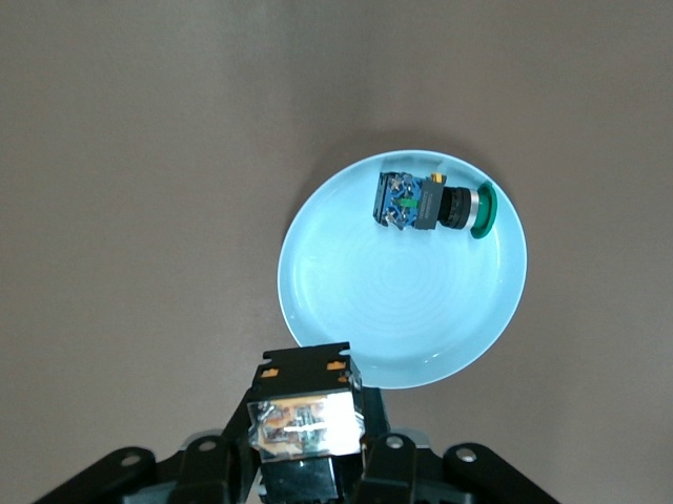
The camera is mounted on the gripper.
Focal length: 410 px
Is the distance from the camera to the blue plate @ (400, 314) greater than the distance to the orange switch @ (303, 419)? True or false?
True.

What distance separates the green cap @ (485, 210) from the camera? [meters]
0.274 meters.

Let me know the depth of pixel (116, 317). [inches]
12.0 inches.

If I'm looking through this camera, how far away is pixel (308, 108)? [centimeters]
27.2 centimeters.

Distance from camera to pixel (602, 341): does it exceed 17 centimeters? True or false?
True.

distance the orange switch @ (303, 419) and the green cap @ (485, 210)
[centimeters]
19.4 centimeters.

